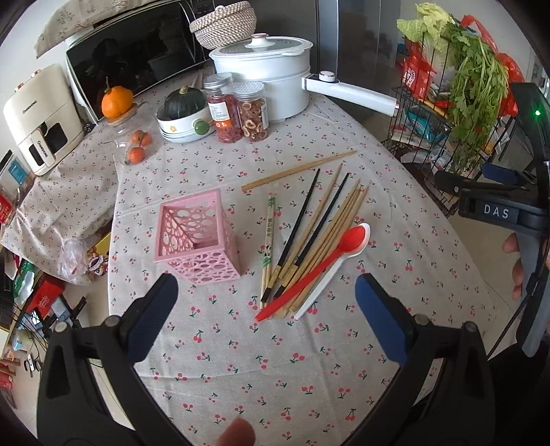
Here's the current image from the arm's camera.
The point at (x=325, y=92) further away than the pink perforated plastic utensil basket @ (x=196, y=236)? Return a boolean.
true
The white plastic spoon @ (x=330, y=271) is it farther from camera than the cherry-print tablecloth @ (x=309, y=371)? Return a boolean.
true
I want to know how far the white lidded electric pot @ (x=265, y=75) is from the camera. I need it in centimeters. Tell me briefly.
The white lidded electric pot @ (x=265, y=75) sits 34.6 cm from the camera.
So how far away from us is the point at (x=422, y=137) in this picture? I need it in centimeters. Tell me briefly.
In camera coordinates, the point at (x=422, y=137) has a depth of 37.9 cm.
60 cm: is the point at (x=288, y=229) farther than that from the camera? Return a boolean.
false
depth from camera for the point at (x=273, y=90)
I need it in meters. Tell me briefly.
The camera sees the point at (x=273, y=90) at a depth of 0.375 m.
